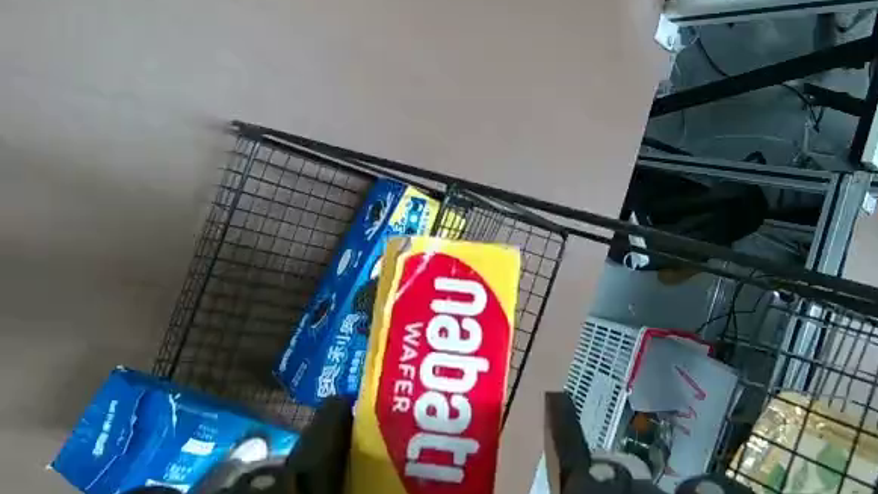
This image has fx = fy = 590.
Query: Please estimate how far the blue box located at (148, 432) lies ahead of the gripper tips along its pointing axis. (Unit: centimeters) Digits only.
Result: 13.8
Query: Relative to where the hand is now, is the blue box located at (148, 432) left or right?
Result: left
